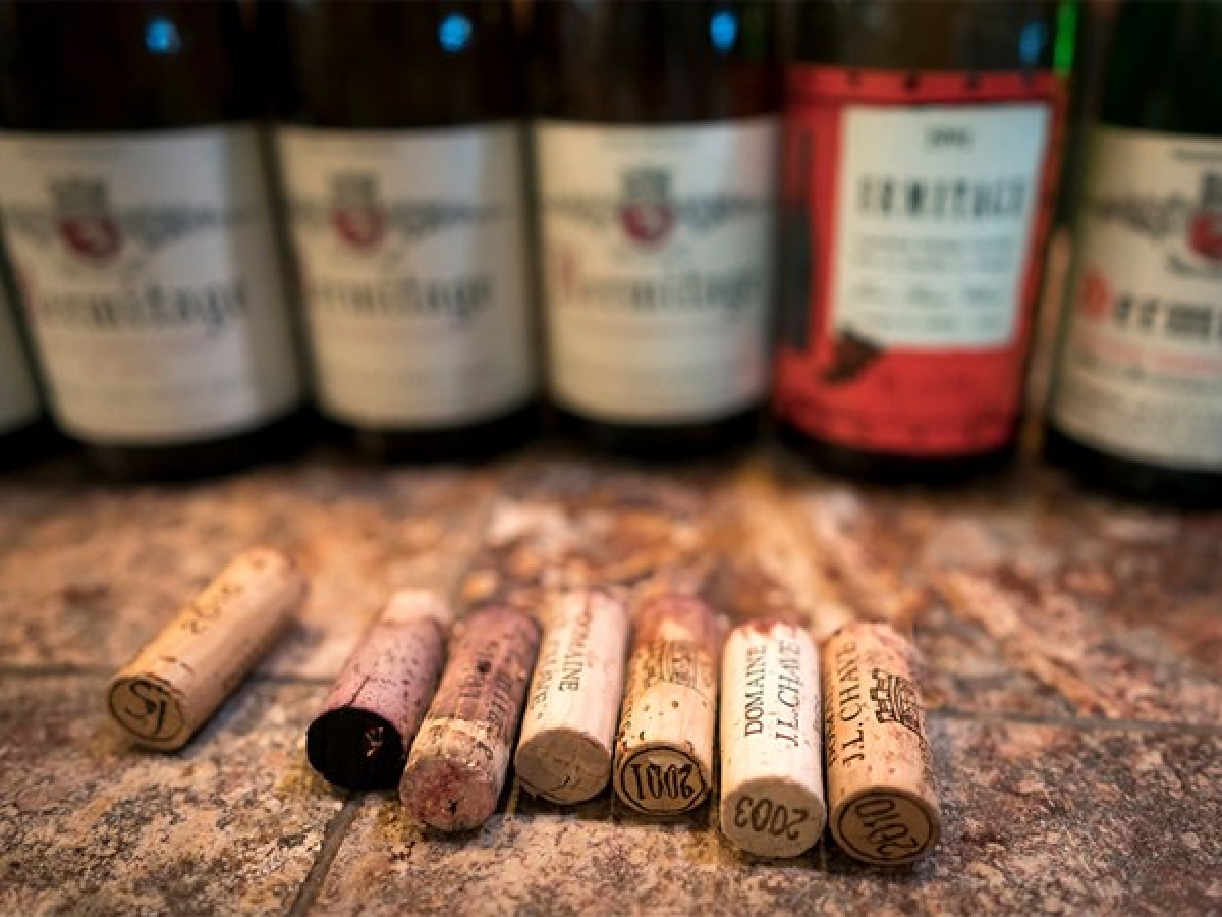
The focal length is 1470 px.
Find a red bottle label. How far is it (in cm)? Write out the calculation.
Pixel: (911, 255)
Edges: (891, 451), (931, 76)
Apparent size = √((931 - 891)² + (451 - 76)²) = 377 px
Actual size ≈ 11.5 cm
Distance from the camera = focal length × actual size / apparent size = 1470 × 11.5 / 377 = 44.8 cm
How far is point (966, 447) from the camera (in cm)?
47.1
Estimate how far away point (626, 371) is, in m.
0.482
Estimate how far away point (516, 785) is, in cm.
35.1
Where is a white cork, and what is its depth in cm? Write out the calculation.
Pixel: (876, 746)
Edges: (862, 622), (891, 865)
Apparent size = √((891 - 862)² + (865 - 622)²) = 245 px
Actual size ≈ 5.4 cm
Distance from the camera = focal length × actual size / apparent size = 1470 × 5.4 / 245 = 32.4 cm
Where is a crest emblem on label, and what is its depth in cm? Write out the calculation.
Pixel: (86, 219)
Edges: (68, 180), (104, 263)
Apparent size = √((104 - 68)² + (263 - 180)²) = 90 px
Actual size ≈ 2.8 cm
Distance from the camera = focal length × actual size / apparent size = 1470 × 2.8 / 90 = 45.7 cm
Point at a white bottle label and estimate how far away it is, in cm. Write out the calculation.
Pixel: (658, 265)
Edges: (658, 127), (658, 420)
Apparent size = 420 - 127 = 293 px
Actual size ≈ 9.4 cm
Distance from the camera = focal length × actual size / apparent size = 1470 × 9.4 / 293 = 47.2 cm
